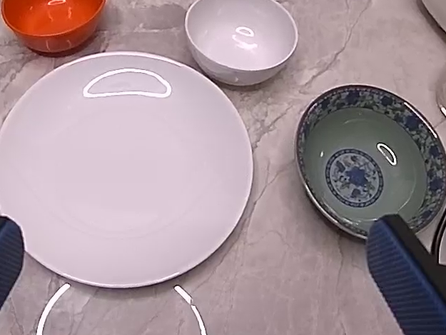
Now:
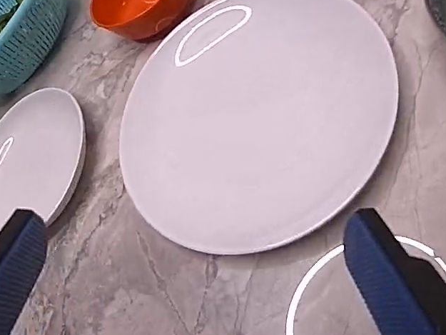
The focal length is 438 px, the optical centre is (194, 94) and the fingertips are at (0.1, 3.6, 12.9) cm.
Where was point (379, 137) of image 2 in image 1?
[223, 229]
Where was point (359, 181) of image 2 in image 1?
[200, 257]
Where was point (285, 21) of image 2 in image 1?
[185, 106]
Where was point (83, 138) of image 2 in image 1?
out of view
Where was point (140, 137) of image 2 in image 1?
[22, 146]
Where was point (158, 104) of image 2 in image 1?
[49, 125]
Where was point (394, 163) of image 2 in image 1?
[225, 249]
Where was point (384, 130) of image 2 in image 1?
[229, 225]
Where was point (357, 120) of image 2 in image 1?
[210, 208]
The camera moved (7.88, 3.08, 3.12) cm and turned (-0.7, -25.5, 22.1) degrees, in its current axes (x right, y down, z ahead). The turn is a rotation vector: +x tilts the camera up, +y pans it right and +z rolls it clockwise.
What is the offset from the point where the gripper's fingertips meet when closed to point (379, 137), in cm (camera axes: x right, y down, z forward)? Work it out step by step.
Same point in image 1: (223, 229)
Lens distortion: too large to triangulate
Depth by eye ≈ 25.9 cm
Right of the camera ≈ 11.7 cm
Down from the camera ≈ 2.7 cm
Offset = (right, down, depth) − fingertips = (11.7, 2.7, 25.9) − (0.1, 3.6, 12.9) = (11.6, -0.9, 13.0) cm
Is that point where the fingertips would close? no
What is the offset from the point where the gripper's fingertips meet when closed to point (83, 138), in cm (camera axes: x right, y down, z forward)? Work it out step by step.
Same point in image 1: out of view, so can't triangulate
Depth by eye ≈ 37.6 cm
Right of the camera ≈ -9.9 cm
Down from the camera ≈ 3.9 cm
Offset = (right, down, depth) − fingertips = (-9.9, 3.9, 37.6) − (0.1, 3.6, 12.9) = (-10.0, 0.3, 24.7) cm
Is that point where the fingertips would close? no
